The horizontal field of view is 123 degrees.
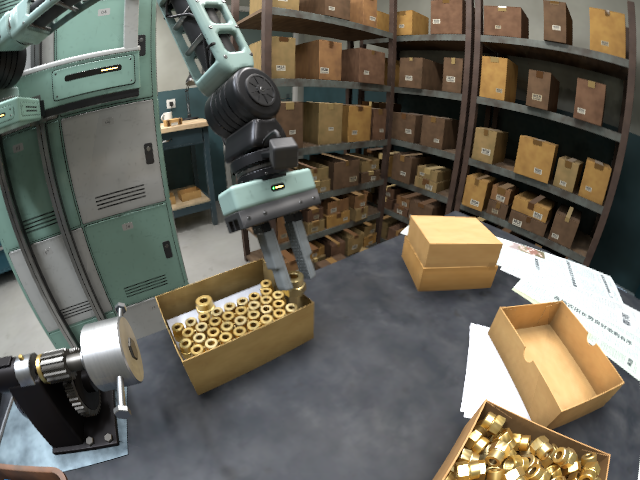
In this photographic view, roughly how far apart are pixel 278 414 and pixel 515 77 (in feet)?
5.849

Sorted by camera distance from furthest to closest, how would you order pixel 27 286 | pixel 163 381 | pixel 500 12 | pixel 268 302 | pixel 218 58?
pixel 500 12 → pixel 27 286 → pixel 268 302 → pixel 163 381 → pixel 218 58

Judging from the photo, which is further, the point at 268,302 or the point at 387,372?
the point at 268,302

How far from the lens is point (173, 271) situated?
0.873 meters

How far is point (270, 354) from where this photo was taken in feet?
1.191

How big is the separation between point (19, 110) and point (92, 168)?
31.9 centimetres

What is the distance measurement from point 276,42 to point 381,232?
59.84 inches

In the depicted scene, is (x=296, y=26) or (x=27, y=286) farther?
(x=296, y=26)

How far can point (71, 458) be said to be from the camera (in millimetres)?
187

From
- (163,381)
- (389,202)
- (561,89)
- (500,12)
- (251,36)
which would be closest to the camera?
(163,381)

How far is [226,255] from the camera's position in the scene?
204.7 centimetres

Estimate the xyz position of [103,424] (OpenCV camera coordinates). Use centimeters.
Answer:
(-25.5, 21.8, 23.6)

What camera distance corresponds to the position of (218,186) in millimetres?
2962

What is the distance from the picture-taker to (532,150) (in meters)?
1.140

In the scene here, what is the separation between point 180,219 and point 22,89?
2323mm

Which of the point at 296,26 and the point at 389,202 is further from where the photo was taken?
the point at 389,202

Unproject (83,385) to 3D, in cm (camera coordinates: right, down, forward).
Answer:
(-26.5, 16.3, 23.0)

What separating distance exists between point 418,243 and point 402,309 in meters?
0.128

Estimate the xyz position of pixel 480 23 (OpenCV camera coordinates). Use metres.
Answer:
(0.839, -1.132, 1.101)

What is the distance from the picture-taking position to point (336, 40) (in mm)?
2463

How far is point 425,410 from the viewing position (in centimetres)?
29.7

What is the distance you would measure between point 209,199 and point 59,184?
72.01 inches

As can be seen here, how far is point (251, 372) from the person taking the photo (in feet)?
1.146
